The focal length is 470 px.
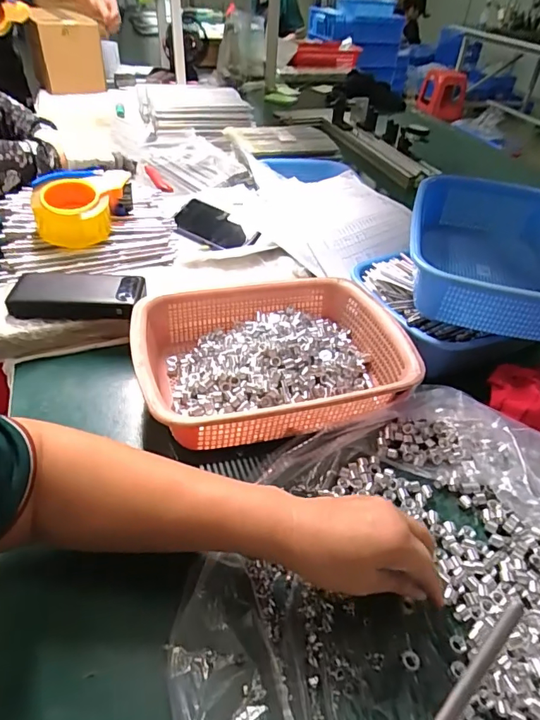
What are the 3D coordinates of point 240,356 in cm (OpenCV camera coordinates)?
(-3.3, -0.4, 52.6)

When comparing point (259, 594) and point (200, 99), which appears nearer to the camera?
point (259, 594)

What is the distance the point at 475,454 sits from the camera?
0.472 metres

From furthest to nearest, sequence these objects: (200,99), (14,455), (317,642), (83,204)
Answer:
(200,99)
(83,204)
(317,642)
(14,455)

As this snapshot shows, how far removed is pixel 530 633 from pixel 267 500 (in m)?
0.224

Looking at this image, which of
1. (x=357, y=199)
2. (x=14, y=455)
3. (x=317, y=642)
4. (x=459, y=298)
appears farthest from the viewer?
(x=357, y=199)

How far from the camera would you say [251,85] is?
1.650 m

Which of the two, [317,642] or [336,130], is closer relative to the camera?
[317,642]

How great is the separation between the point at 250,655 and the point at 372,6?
105.11 inches

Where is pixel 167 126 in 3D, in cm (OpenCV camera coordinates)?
(-24.4, -55.7, 111.0)

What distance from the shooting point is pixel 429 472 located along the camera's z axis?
0.467 metres

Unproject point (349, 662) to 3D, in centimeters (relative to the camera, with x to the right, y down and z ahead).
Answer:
(5.8, 22.3, 34.3)

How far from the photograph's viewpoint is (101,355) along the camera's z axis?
582mm

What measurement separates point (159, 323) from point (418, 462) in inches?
13.10

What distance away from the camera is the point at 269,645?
0.341 m

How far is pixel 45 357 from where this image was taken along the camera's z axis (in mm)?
564

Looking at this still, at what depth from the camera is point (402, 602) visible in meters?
0.376

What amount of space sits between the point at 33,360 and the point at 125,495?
0.980ft

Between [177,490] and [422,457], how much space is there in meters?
0.267

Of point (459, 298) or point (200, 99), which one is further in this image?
point (200, 99)

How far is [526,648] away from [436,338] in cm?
31.1

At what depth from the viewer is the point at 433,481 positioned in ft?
1.514

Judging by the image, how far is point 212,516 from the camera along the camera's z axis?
335 mm
